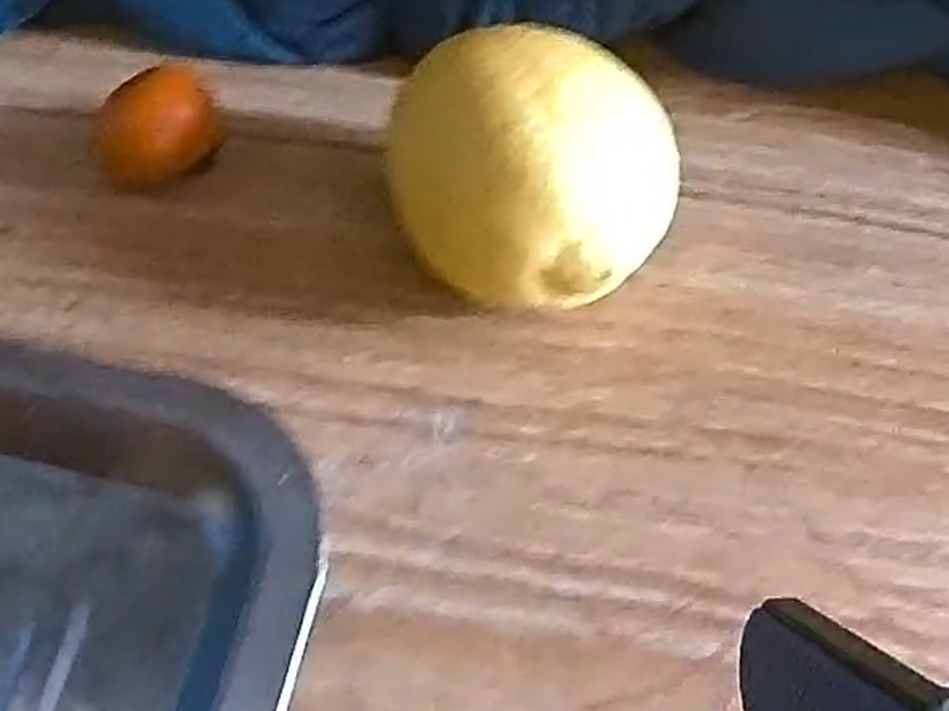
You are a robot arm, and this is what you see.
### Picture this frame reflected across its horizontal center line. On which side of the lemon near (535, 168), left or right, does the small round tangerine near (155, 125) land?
left

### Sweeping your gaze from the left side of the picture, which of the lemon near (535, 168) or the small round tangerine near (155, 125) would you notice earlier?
the small round tangerine

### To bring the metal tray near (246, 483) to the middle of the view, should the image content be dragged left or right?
right

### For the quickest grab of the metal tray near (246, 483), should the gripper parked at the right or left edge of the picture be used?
left

